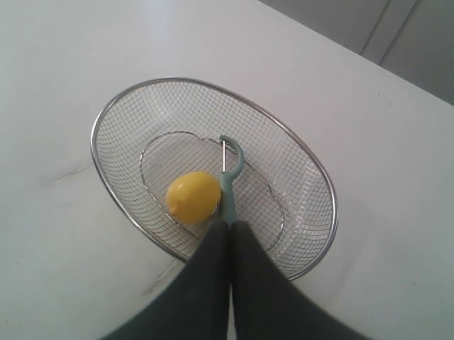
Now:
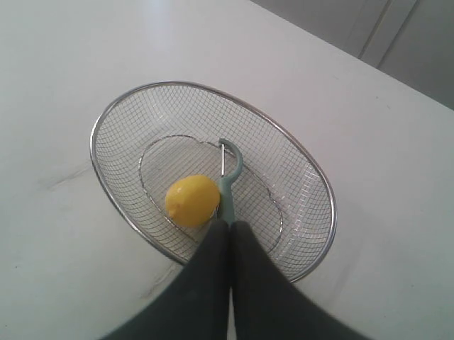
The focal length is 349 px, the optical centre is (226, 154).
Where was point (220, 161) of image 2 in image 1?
[221, 158]
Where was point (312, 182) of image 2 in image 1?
[313, 179]
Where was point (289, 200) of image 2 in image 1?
[291, 197]
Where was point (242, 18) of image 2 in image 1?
[243, 14]
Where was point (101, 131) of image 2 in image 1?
[101, 127]
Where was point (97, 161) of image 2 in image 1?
[98, 157]
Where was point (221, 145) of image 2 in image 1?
[222, 142]
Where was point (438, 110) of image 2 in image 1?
[440, 106]
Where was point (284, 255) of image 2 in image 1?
[285, 252]
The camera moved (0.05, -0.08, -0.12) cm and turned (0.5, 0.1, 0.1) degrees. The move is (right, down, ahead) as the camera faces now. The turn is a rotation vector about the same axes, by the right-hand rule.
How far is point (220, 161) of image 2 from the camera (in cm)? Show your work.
Same point in image 1: (221, 158)
Lens distortion: small
Without the rotation = (221, 158) rotated by (-0.5, -0.1, -0.1) degrees = (220, 161)
Parallax in x = 220 - 220 = 0 px, too small to triangulate
Depth ~ 48.4 cm
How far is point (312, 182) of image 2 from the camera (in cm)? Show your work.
Same point in image 1: (313, 179)
Lens distortion: small
Without the rotation = (313, 179) rotated by (-0.5, -0.1, -0.1) degrees = (312, 182)
Parallax in x = 312 - 312 = 0 px, too small to triangulate
Depth ~ 41.5 cm
